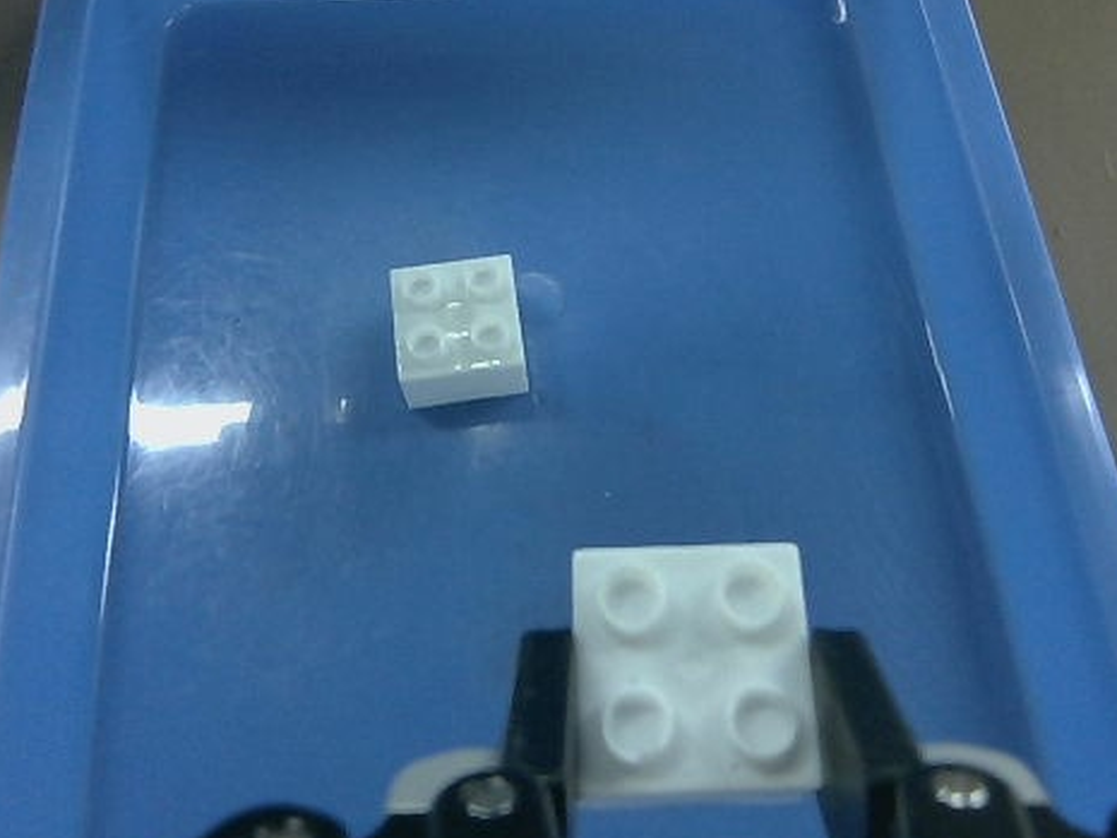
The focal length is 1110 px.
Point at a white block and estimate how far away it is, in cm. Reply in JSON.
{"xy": [693, 675], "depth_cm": 14.4}
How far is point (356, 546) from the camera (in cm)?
27.6
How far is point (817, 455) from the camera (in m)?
0.290
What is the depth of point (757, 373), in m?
0.300
